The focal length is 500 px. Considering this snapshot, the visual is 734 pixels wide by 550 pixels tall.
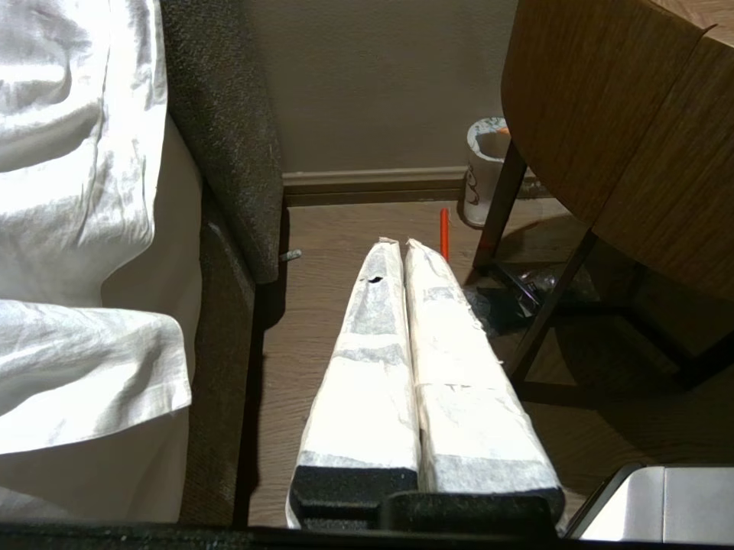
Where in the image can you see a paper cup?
(486, 179)

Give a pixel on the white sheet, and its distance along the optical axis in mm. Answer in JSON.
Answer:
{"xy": [11, 230], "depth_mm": 220}

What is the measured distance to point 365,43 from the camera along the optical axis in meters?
0.718

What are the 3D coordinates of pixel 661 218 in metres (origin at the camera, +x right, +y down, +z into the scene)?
(0.191, -0.037, 0.327)

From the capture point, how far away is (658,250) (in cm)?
34.8

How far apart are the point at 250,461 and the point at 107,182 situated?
22.44 inches

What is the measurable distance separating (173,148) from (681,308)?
81.2cm

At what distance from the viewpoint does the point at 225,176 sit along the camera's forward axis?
0.544m

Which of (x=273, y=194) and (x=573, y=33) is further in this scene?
(x=273, y=194)

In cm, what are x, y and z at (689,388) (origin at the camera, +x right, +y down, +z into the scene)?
(48.8, 17.3, 76.1)

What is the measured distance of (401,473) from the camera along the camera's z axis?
2.83 inches

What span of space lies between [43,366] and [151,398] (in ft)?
0.180

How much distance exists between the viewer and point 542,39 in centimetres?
34.4

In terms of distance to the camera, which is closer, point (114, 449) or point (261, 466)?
point (114, 449)

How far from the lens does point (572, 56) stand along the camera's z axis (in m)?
0.319

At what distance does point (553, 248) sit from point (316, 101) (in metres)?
0.504

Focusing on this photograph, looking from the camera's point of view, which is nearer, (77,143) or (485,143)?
(77,143)

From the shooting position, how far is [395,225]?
988mm

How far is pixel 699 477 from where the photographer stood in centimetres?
46.4
